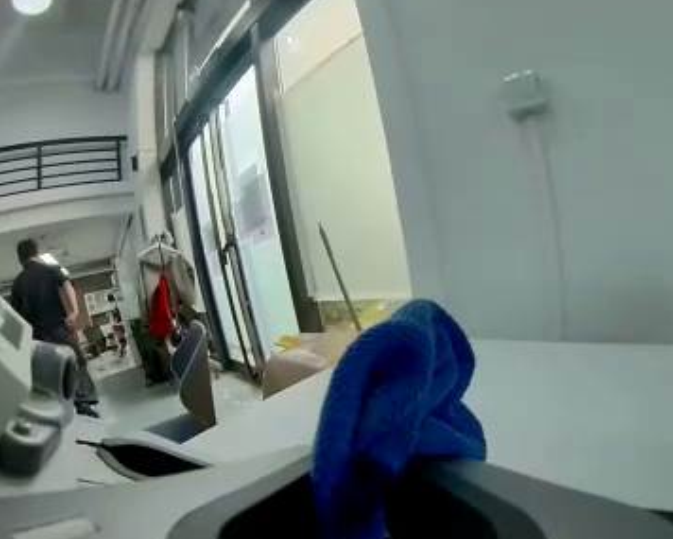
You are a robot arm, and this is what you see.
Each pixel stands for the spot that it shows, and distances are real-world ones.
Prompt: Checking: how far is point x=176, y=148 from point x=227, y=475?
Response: The estimated distance from point x=227, y=475 to point x=176, y=148 is 345.4 centimetres.

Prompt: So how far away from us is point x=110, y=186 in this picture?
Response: Point x=110, y=186 has a depth from the camera of 367.3 centimetres.

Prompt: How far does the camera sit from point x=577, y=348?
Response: Measured from the camera, point x=577, y=348 is 37.0 centimetres away.

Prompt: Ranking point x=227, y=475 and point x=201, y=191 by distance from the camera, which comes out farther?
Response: Of the pair point x=227, y=475 and point x=201, y=191, the one farther out is point x=201, y=191.

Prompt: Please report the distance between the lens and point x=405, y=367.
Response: In camera coordinates, point x=405, y=367 has a depth of 7.5 centimetres.

